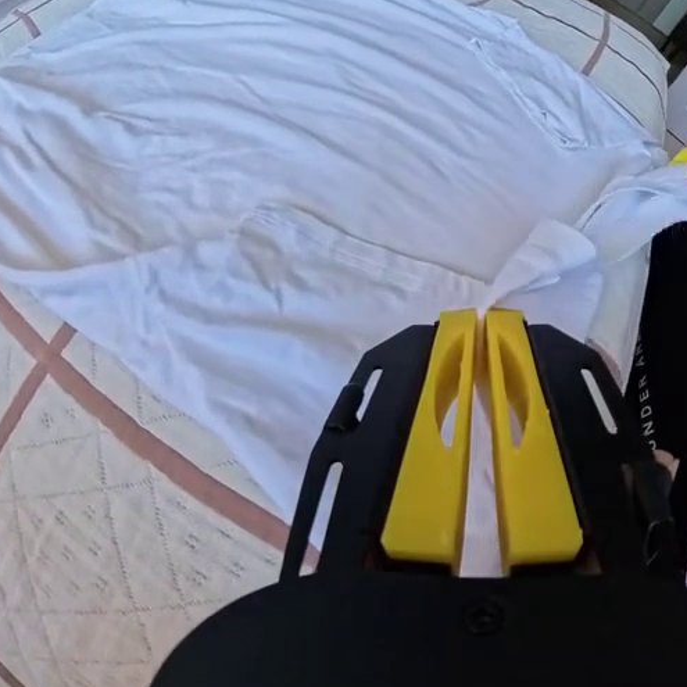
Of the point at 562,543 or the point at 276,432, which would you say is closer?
the point at 562,543

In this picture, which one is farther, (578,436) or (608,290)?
(608,290)

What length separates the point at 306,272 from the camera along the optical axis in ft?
0.664

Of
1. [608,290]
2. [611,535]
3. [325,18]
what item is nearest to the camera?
[611,535]

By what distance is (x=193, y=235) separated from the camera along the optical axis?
0.687 ft

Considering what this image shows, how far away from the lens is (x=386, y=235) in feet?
0.708

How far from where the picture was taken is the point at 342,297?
19.8 cm

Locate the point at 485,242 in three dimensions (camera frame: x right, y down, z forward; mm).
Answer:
(84, -62, 221)

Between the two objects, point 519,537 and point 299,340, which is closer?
point 519,537

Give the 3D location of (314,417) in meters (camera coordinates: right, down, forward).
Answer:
(-0.014, 0.033, 0.177)

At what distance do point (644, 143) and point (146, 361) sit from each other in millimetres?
469

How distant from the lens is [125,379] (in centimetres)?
17.9

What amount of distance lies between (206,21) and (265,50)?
0.329 feet

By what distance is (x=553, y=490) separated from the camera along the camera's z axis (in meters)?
0.063

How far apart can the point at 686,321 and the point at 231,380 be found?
425 mm

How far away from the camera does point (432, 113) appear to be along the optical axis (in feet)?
0.861

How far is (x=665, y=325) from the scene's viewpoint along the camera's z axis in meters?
0.312

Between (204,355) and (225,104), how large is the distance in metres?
0.190

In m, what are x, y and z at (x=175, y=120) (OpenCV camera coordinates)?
(-0.130, -0.151, 0.246)

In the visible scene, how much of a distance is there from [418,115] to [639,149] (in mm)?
242

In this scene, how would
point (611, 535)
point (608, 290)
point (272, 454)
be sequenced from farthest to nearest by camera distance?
point (608, 290), point (272, 454), point (611, 535)

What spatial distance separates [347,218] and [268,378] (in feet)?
0.327

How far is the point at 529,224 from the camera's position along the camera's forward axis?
0.231m
